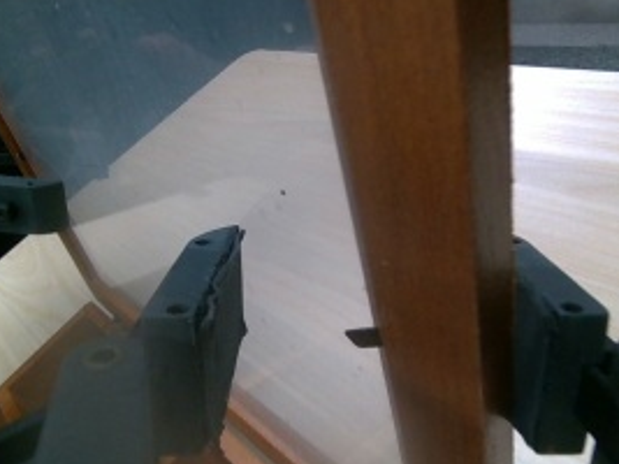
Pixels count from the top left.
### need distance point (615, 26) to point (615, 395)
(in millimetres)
About 1704 millimetres

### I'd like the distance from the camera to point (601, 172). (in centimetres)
About 28.1 centimetres

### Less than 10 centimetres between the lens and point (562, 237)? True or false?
False

